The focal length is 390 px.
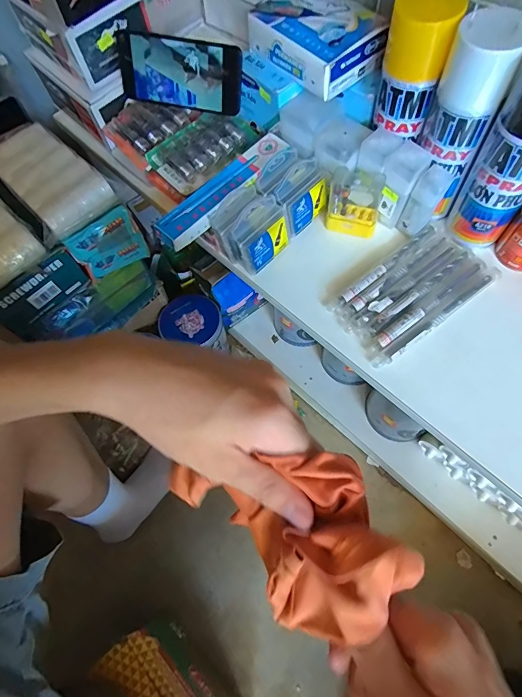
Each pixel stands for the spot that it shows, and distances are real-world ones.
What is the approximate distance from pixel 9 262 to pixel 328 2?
0.477 m

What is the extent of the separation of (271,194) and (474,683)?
1.465 ft

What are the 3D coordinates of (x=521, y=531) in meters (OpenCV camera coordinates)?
(0.405, 0.285, 0.602)

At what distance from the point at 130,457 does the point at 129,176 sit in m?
0.474

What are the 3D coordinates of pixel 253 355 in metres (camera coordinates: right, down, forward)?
(-0.017, 0.015, 0.835)

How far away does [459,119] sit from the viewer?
37.7 centimetres

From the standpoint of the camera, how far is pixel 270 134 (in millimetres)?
507

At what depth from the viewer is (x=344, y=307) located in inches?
17.93

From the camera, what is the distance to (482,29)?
0.327m

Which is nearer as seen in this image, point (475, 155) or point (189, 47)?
point (475, 155)

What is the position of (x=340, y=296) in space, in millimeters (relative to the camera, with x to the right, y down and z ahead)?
(94, -62, 459)

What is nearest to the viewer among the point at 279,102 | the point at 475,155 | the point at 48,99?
the point at 475,155

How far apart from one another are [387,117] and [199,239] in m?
0.260

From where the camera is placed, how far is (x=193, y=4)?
1.769 feet

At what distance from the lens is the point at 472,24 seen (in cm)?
32.8

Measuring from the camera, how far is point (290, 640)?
62.2 centimetres

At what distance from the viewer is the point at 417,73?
385 millimetres

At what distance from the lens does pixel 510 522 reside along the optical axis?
0.604 m

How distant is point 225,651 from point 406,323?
0.600 metres

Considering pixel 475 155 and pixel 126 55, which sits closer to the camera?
pixel 475 155

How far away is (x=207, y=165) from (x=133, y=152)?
0.364ft

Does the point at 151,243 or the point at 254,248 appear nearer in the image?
the point at 254,248

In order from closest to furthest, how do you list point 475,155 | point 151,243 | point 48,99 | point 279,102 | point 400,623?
point 400,623, point 475,155, point 279,102, point 48,99, point 151,243
